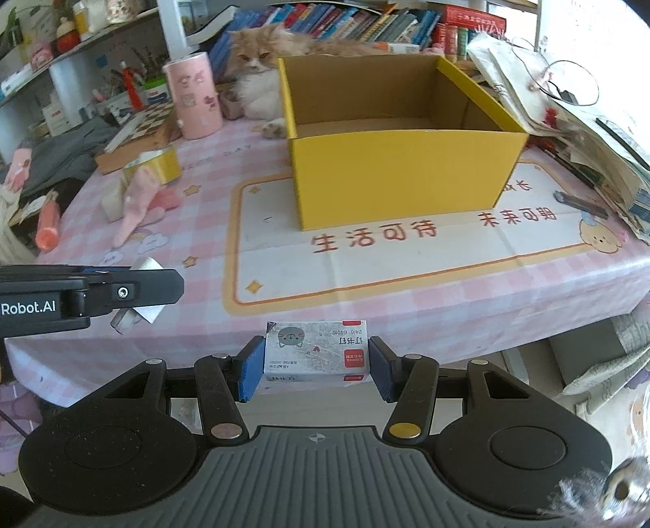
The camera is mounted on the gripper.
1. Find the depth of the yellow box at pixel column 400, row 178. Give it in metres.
0.269 metres
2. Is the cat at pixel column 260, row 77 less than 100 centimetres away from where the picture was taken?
yes
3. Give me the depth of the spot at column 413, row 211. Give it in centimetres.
31.4 centimetres
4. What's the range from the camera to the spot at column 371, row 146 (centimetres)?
23.3 centimetres
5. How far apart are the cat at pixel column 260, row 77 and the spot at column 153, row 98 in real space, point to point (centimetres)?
35.6 centimetres
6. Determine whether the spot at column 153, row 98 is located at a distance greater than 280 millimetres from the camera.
yes
